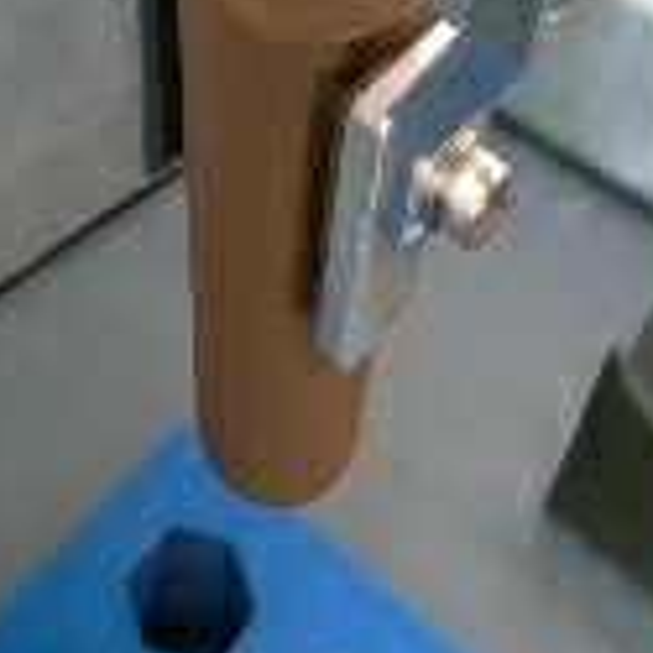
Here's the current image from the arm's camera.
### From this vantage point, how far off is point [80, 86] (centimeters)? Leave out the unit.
44.1

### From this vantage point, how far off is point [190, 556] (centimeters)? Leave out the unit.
28.5

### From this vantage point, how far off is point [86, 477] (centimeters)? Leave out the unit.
34.6

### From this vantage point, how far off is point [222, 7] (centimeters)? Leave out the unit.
12.4

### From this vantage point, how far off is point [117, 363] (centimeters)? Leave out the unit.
39.1

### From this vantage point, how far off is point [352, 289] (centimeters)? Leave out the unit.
13.5

